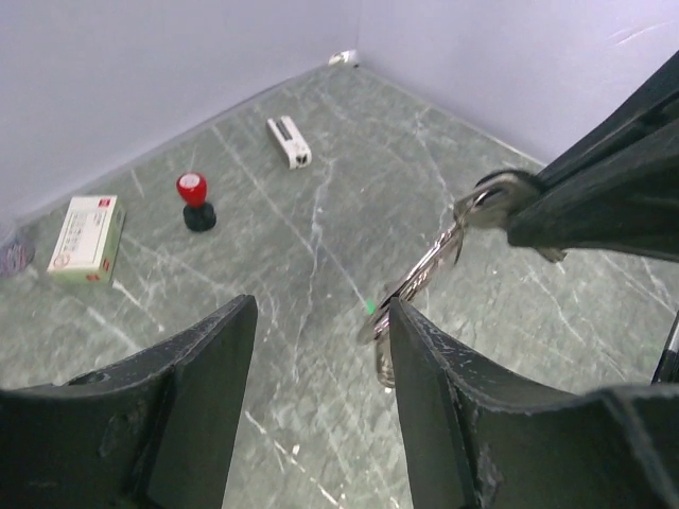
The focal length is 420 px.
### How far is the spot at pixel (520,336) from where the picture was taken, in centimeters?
about 49.4 cm

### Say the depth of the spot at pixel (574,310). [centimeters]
about 52.3 cm

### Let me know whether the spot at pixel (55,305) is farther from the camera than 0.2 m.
yes

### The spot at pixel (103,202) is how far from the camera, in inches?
about 20.3 in

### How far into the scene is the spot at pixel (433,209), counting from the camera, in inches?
about 24.0 in

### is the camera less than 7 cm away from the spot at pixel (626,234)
no

